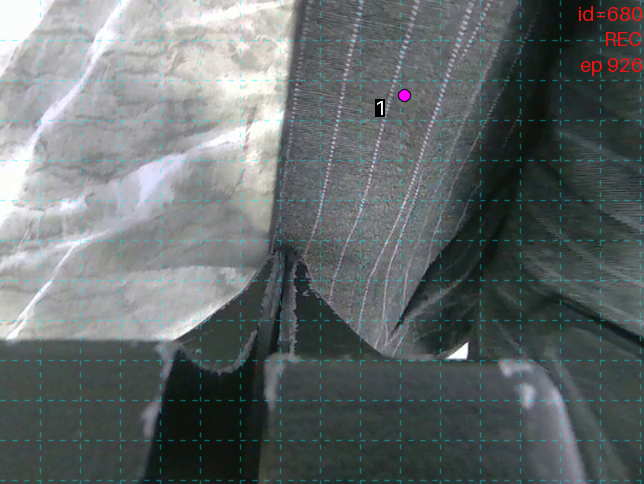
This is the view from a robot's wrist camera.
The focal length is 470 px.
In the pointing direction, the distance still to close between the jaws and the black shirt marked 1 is 21 mm.
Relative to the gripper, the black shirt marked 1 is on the right.
